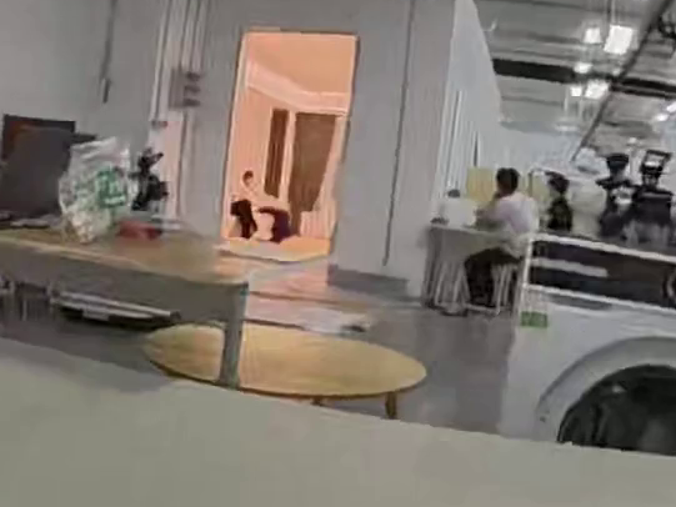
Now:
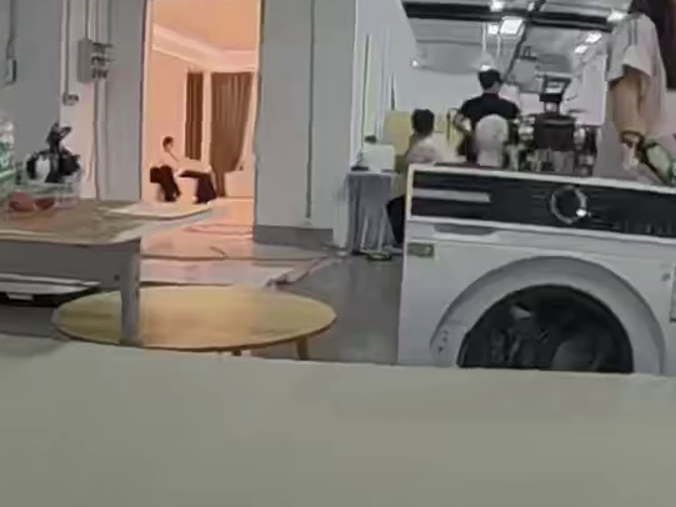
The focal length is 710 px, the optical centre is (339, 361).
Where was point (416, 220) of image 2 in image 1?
[532, 289]
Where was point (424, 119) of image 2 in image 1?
[508, 177]
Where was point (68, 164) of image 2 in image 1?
[156, 190]
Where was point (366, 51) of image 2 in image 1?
[455, 105]
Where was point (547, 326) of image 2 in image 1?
[638, 403]
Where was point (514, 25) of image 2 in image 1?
[598, 89]
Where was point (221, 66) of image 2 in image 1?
[308, 106]
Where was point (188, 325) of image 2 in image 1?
[276, 367]
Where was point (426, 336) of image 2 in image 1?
[531, 406]
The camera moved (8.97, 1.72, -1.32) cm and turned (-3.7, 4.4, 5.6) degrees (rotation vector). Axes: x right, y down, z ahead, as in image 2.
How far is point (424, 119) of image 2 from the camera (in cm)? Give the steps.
In image 1: (508, 177)
Lens distortion: too large to triangulate
Estimated depth ≈ 593.1 cm
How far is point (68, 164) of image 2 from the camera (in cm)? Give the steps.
In image 1: (156, 190)
Lens distortion: too large to triangulate
Estimated depth ≈ 366.0 cm
